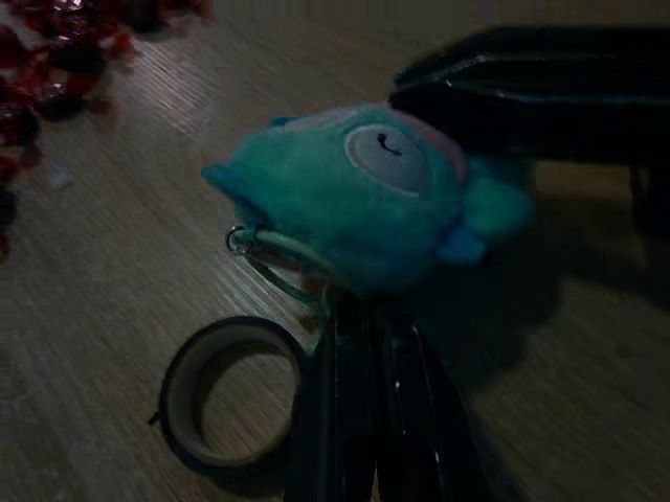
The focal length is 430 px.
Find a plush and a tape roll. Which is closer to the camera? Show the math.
Plush: at (356, 200), depth ≈ 9.6 cm
Tape roll: at (225, 392), depth ≈ 13.1 cm
Depths: 9.6 < 13.1
Answer: plush
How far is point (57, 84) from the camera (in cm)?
21.8
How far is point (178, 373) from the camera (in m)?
0.13
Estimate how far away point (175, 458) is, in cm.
12.5
